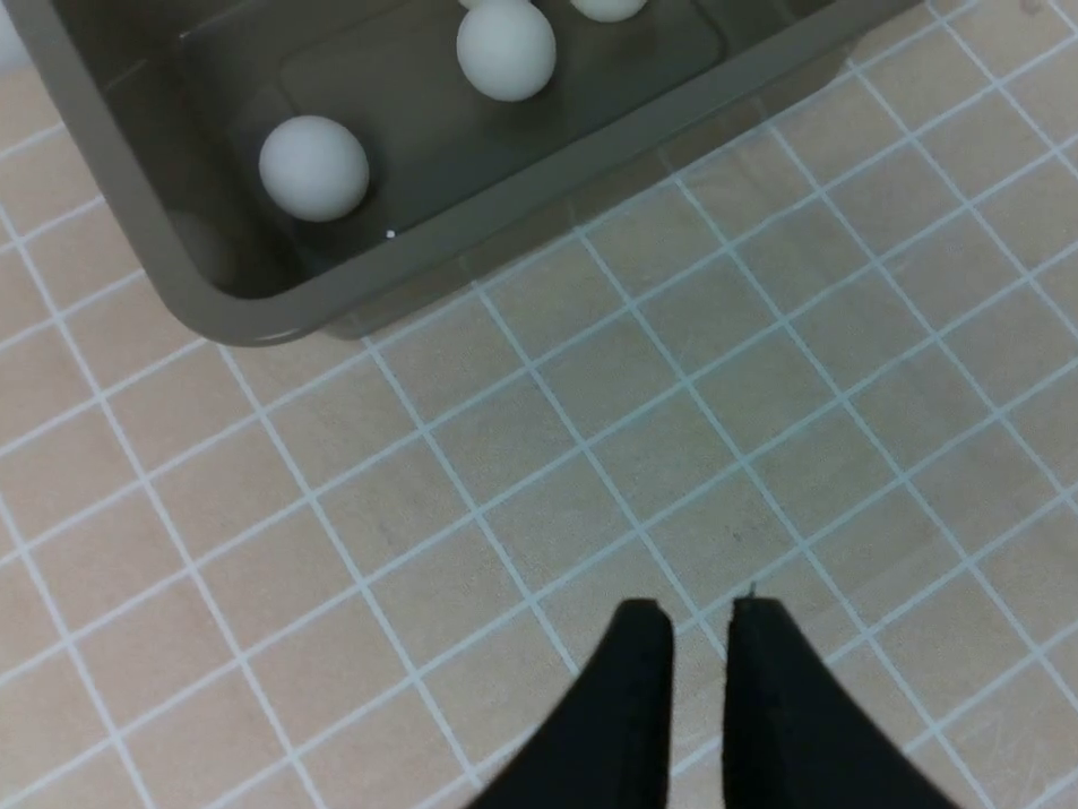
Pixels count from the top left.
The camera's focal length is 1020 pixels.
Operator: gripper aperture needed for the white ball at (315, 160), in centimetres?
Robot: It's about 3.9 cm across.
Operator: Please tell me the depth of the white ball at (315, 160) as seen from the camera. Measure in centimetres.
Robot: The white ball at (315, 160) sits about 38.9 cm away.
